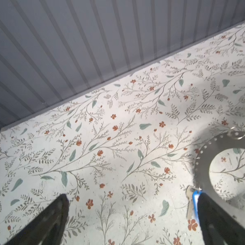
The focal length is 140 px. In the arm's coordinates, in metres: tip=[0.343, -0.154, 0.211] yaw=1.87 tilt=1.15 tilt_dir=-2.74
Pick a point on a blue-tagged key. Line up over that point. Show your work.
Blue-tagged key: at (190, 205)
Going straight down, the gripper lands at: (154, 224)
Error right in the image ~ 0.068 m
Error up in the image ~ 0.025 m
Image right, in the arm's axes = (cos(yaw), sin(yaw)) = (cos(1.87), sin(1.87)) = (-0.295, 0.956)
Image up, in the arm's axes = (-sin(yaw), cos(yaw)) = (-0.956, -0.295)
Move = error right * image right + error up * image up = 0.068 * (-0.295, 0.956) + 0.025 * (-0.956, -0.295) = (-0.044, 0.058) m
Goal = tip + move = (0.343, -0.154) + (-0.044, 0.058) = (0.299, -0.096) m
Distance to move = sqrt((-0.044)**2 + 0.058**2) = 0.073 m
Lined up before moving (within 0.02 m)? 0.073 >= 0.02, so no
